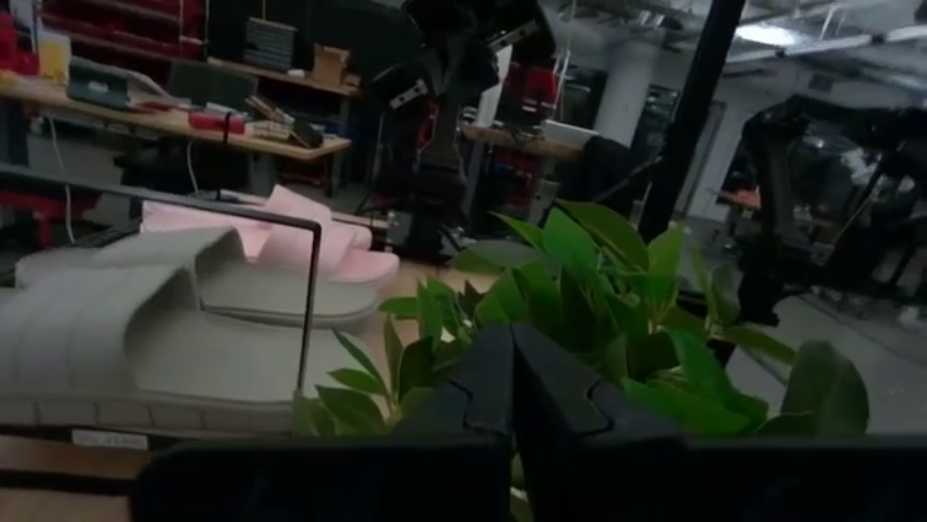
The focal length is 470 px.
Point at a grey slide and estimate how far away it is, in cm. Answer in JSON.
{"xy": [123, 360], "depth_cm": 23.9}
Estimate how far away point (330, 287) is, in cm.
42.1
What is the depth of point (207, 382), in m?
0.265
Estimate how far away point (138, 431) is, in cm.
25.7
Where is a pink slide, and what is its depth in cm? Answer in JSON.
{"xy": [278, 245], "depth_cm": 44.4}
